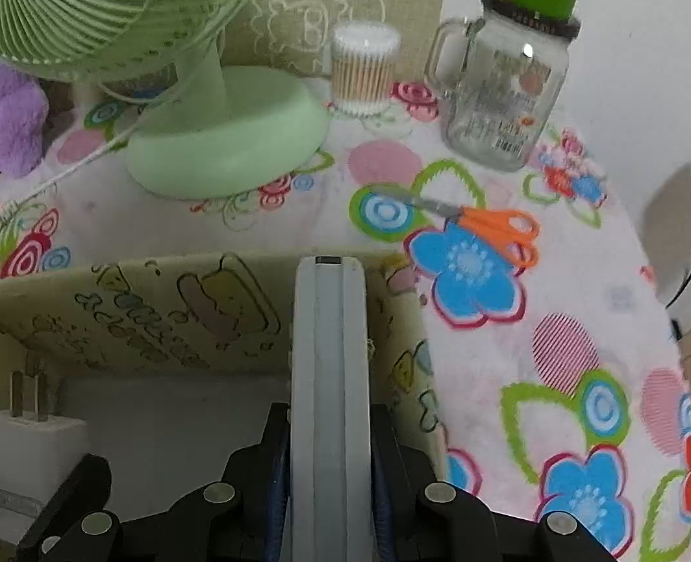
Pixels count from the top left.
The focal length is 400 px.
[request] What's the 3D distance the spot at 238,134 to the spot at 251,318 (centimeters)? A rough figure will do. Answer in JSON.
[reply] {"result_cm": 19}
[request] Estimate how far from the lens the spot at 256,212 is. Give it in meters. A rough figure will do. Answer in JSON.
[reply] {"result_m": 0.27}
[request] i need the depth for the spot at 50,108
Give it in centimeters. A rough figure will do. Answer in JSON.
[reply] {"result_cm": 34}
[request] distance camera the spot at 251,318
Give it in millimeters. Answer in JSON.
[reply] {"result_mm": 148}
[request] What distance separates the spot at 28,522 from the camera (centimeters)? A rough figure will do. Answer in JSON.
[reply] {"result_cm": 8}
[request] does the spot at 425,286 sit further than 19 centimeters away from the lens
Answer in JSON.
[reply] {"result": true}
